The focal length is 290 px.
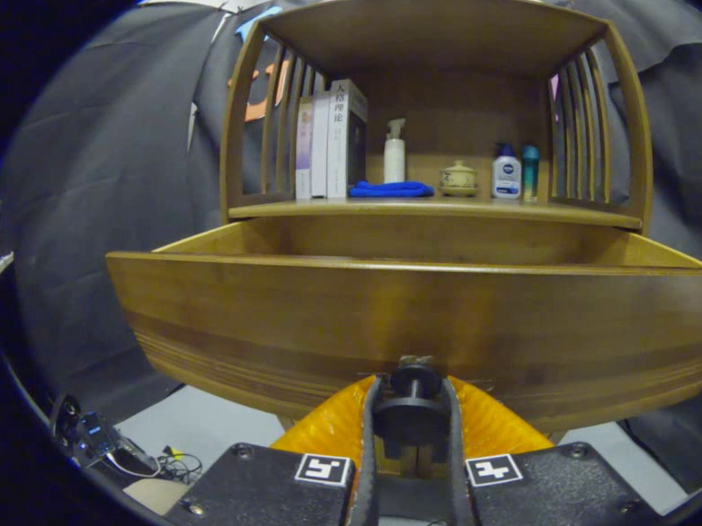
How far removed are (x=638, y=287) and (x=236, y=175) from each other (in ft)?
1.471

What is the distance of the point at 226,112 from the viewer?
330 millimetres

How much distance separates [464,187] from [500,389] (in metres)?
0.469

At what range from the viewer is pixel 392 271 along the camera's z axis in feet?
0.428

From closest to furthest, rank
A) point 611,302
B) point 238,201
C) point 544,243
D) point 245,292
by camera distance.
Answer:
point 611,302 < point 245,292 < point 544,243 < point 238,201

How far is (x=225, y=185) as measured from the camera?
355 mm

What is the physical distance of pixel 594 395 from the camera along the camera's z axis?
0.118 metres

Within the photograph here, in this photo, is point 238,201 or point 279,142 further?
point 279,142

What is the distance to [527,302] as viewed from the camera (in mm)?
117

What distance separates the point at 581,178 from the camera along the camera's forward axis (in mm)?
360

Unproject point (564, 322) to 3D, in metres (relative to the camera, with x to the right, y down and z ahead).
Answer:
(0.106, 0.036, 0.114)

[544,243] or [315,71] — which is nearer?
[544,243]

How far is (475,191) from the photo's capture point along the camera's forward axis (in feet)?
1.680

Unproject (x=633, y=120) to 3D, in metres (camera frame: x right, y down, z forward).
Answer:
(0.325, -0.212, 0.175)

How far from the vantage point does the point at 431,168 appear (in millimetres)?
585

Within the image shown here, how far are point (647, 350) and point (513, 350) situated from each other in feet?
0.341

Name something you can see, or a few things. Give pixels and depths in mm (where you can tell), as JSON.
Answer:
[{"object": "white bottle", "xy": [507, 174], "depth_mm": 502}, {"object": "pulled-out wooden drawer", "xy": [427, 325], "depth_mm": 134}, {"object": "tallest book", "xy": [348, 139], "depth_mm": 488}, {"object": "drawer knob", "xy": [415, 381]}, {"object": "countertop", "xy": [427, 207], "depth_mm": 285}]

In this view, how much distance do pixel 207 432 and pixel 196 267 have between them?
67.3 cm
